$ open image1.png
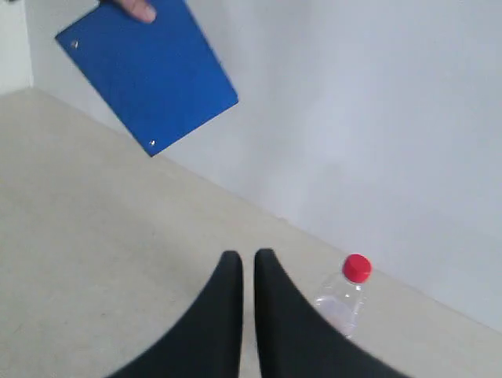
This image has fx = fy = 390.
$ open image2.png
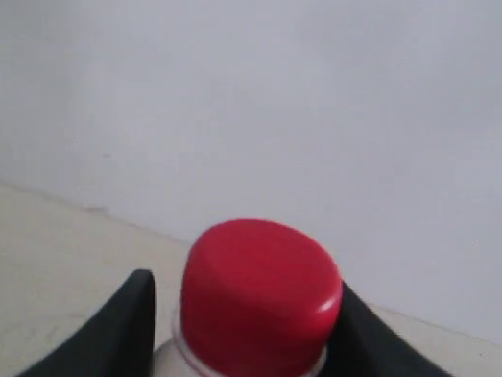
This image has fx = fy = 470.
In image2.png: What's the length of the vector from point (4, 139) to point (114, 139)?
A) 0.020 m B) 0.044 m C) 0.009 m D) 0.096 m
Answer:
D
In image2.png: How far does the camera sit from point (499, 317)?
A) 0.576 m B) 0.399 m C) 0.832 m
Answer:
A
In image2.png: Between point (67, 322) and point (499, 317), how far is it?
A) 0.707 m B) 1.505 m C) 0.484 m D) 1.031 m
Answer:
C
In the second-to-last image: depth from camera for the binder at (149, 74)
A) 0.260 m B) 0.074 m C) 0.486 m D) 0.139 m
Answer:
C
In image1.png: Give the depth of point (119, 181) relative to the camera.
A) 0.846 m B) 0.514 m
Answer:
A
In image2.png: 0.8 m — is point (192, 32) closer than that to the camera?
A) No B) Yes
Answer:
B
